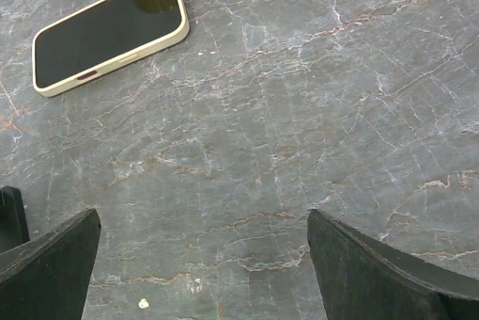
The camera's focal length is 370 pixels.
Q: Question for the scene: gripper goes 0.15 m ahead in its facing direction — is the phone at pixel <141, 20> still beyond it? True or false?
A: True.
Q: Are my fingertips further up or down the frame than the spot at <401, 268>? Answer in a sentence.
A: The fingertips are further up in the frame.
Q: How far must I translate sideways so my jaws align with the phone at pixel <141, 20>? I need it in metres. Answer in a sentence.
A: It's 0.054 m left.
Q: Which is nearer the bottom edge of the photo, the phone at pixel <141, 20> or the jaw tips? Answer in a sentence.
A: The jaw tips are nearer the bottom of the photo than the phone at pixel <141, 20>.
